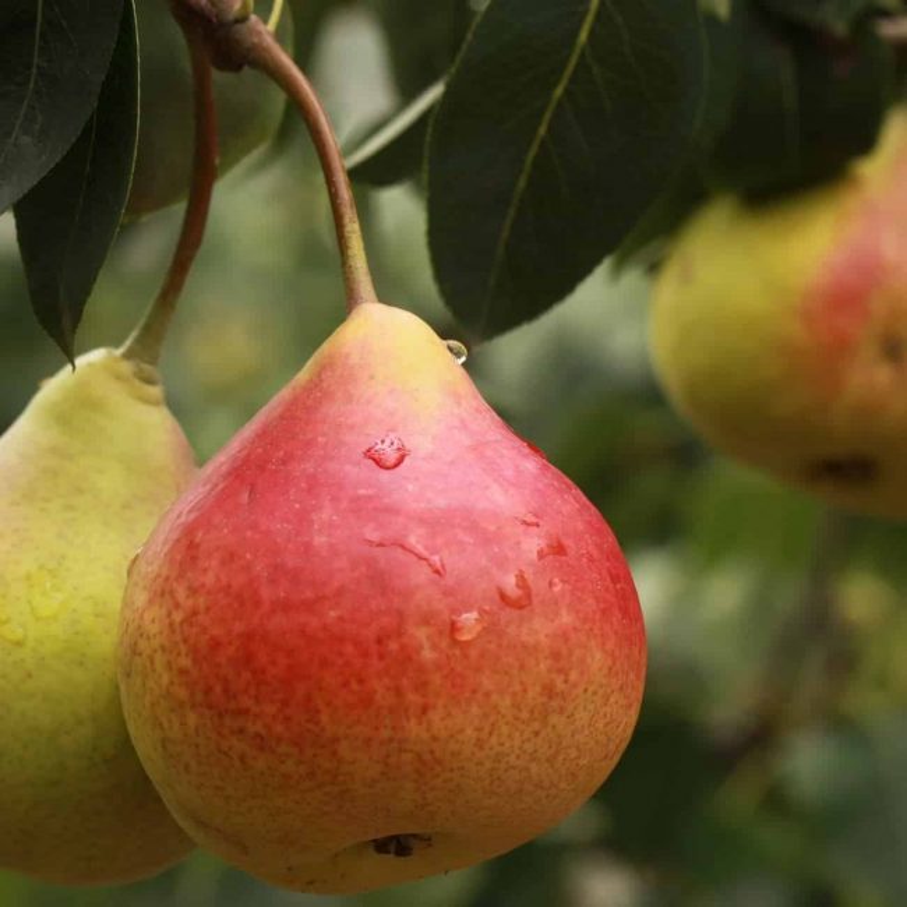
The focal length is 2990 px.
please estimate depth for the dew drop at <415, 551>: The distance from the camera to the dew drop at <415, 551> is 15.8 in.
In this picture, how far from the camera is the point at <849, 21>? The distance between the lens and the point at <849, 21> is 23.5 in.
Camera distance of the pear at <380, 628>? The distance from the camera to the pear at <380, 628> comes out to 15.7 in.
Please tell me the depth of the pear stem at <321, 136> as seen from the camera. By my estimate, the pear stem at <321, 136> is 17.4 in from the camera.
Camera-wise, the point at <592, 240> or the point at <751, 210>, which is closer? Between the point at <751, 210> and the point at <592, 240>, the nearer to the camera turns out to be the point at <592, 240>.
